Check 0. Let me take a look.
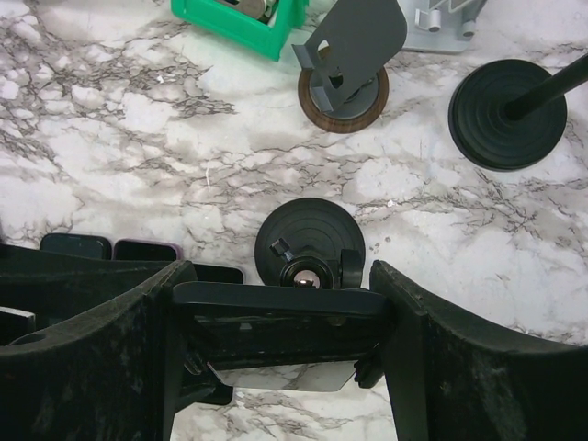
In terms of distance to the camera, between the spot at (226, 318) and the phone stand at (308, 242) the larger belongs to the phone stand at (308, 242).
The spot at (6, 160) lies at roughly 0.394 m from the camera.
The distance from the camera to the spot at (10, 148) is 0.394 m.
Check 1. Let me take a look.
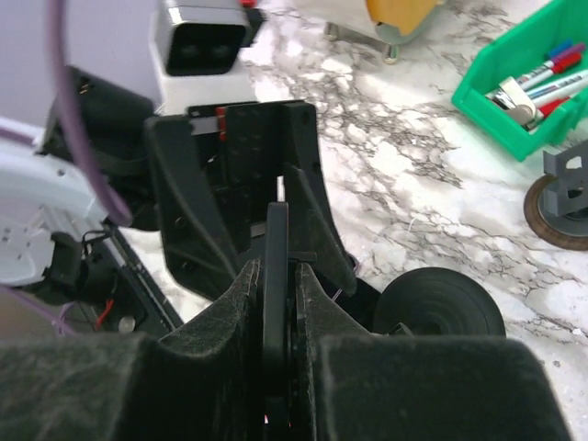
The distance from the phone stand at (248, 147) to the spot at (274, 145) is 0.019 m.
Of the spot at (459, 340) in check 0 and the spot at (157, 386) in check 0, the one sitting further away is the spot at (157, 386) in check 0.
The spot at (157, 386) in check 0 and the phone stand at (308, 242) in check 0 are 0.265 m apart.
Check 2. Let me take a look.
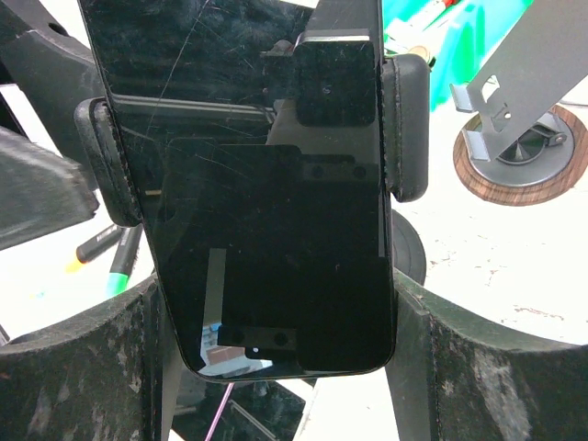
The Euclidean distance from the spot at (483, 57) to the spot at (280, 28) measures 0.289 m.
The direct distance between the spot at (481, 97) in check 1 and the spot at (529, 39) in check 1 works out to 0.088 m.
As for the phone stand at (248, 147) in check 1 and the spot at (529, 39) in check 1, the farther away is the spot at (529, 39) in check 1.
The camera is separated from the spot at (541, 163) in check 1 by 0.412 m.
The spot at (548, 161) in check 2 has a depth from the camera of 0.263 m.
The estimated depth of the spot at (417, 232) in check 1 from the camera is 0.436 m.
